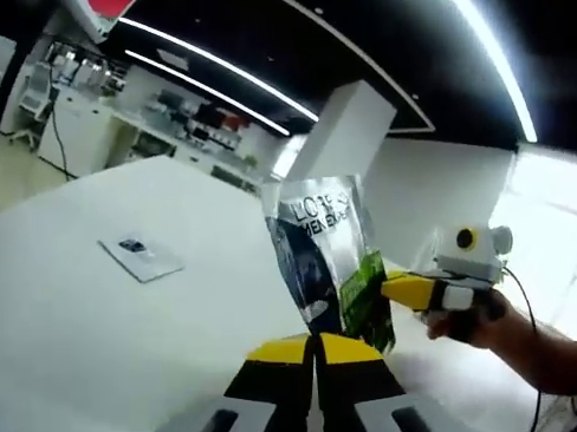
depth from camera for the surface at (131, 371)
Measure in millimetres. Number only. 86
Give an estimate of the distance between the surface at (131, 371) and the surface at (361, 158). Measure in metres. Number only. 3.222
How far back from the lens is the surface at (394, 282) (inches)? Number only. 6.9
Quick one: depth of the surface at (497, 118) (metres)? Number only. 1.999
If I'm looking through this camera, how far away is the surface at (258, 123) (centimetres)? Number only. 533.7
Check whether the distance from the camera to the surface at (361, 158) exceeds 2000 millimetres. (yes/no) Yes
